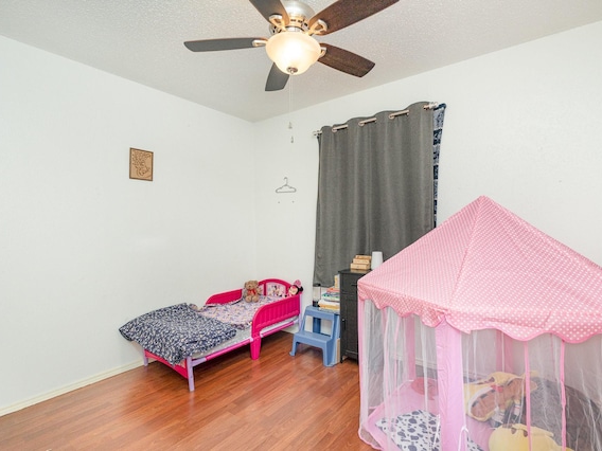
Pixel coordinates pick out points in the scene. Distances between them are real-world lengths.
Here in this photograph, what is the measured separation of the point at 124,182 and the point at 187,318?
152cm

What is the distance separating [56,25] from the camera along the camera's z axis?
88.5 inches

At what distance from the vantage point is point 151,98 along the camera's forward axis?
3.30 metres

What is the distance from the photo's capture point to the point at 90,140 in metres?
2.84

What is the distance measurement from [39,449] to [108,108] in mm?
2766

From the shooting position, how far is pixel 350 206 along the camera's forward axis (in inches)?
136

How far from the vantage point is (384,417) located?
2.11 m

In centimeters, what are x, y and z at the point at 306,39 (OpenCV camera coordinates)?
(3, -91, 150)

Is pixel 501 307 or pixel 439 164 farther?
pixel 439 164

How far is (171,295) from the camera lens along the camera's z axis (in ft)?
11.4

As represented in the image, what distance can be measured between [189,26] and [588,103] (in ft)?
9.99

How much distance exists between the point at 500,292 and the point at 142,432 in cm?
243

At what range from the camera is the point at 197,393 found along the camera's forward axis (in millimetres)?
2619

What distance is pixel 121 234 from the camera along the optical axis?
3.06m

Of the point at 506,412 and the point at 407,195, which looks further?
the point at 407,195

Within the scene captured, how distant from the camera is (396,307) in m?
1.79

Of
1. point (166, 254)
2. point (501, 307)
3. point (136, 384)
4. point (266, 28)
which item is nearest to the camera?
point (501, 307)

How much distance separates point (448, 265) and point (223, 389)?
2.14 m

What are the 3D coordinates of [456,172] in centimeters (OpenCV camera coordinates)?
(146, -50, 291)

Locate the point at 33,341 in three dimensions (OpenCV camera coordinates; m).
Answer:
(-2.19, 0.95, 2.50)

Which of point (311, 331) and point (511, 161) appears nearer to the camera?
point (511, 161)

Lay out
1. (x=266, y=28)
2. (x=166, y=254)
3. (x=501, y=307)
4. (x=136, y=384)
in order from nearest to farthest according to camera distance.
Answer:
(x=501, y=307)
(x=266, y=28)
(x=136, y=384)
(x=166, y=254)

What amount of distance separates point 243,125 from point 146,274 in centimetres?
236
